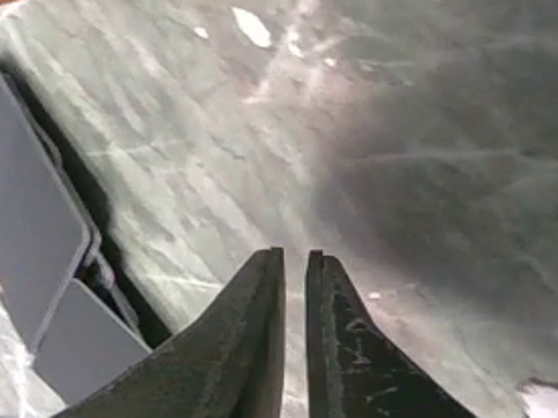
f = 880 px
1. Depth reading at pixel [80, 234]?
About 221 mm
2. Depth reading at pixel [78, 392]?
About 291 mm
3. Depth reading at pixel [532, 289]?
About 126 mm
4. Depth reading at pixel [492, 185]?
About 122 mm
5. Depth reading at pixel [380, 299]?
About 156 mm
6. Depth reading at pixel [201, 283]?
About 209 mm
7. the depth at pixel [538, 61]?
About 105 mm
